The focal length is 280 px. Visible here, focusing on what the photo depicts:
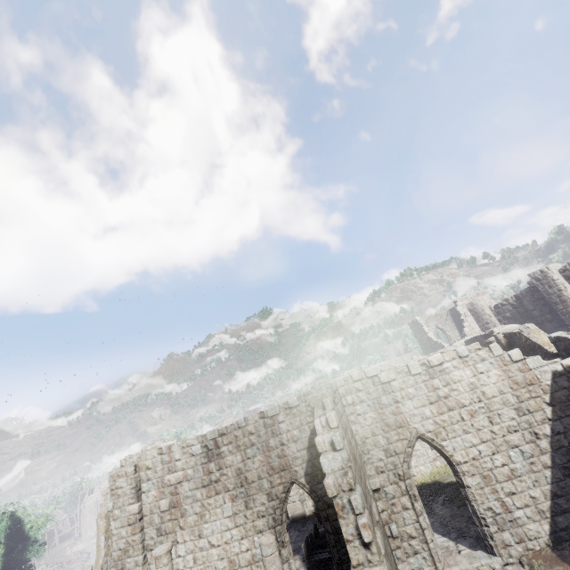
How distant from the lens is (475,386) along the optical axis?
10961mm

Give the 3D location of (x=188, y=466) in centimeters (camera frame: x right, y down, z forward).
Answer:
(-424, 794, 1249)

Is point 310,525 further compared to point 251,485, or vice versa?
point 310,525

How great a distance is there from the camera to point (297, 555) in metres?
14.4

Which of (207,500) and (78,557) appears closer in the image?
(207,500)

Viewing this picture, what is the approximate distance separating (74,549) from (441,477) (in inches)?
3132

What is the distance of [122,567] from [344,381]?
11642 millimetres

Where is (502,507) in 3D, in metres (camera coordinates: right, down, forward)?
(7.44, 7.60, 9.74)

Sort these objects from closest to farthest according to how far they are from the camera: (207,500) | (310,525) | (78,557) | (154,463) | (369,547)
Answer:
1. (369,547)
2. (207,500)
3. (154,463)
4. (310,525)
5. (78,557)

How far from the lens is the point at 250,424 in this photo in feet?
41.0

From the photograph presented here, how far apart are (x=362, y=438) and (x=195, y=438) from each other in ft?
24.0

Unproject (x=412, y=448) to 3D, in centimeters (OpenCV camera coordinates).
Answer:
(489, 625, 1090)

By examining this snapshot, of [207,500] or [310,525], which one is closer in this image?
[207,500]

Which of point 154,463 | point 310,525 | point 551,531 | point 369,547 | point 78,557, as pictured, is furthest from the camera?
point 78,557

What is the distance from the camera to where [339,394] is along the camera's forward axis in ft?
38.5

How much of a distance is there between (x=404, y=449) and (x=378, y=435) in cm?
99

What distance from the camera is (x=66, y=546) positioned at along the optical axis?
64375mm

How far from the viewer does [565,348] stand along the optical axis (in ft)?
36.0

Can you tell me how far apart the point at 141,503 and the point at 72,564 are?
67310 millimetres

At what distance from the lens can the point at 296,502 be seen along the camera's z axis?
1859cm

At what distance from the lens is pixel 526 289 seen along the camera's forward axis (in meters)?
19.0

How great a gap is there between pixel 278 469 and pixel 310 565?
17.2ft

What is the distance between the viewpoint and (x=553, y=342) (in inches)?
450
